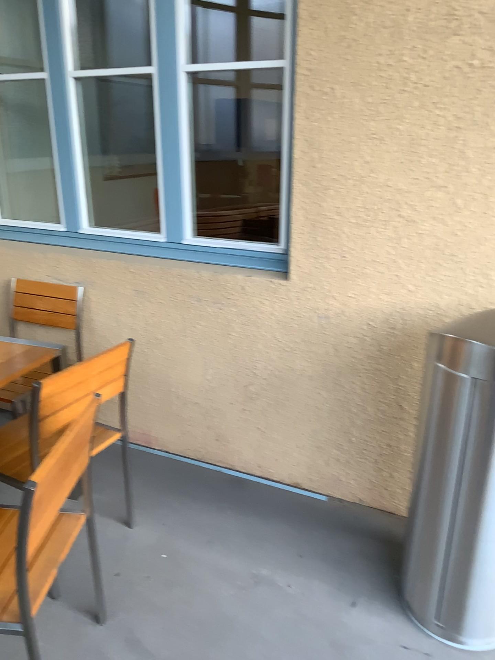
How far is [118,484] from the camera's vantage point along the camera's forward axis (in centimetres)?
259

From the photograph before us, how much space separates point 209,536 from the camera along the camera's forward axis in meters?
2.24

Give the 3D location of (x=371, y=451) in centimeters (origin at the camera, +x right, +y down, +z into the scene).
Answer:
(54, 55, 235)

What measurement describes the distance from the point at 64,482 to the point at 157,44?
6.26 ft

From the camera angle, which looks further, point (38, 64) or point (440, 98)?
point (38, 64)

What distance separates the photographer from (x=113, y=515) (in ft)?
7.71

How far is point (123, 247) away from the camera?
2650 millimetres

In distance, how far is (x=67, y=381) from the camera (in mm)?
1805

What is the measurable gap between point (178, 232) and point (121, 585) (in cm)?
152

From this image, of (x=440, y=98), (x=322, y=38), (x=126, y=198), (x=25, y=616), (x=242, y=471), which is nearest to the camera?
(x=25, y=616)

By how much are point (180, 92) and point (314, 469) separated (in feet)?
5.87

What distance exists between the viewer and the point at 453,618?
68.0 inches

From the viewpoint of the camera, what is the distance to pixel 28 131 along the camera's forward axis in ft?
11.1

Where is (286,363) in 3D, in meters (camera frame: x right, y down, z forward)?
(0.17, 0.18, 2.40)

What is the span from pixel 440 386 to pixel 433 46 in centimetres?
111

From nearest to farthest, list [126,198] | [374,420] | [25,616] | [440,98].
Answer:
[25,616], [440,98], [374,420], [126,198]

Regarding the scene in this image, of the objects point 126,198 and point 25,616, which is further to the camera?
point 126,198

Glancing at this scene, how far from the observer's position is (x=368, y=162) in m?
1.99

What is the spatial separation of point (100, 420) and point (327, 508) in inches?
47.0

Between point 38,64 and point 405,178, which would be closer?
point 405,178

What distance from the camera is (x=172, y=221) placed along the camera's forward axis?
2580 millimetres

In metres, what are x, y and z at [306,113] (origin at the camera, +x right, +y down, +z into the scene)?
(0.23, -0.79, 2.05)

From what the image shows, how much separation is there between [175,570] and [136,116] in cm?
348
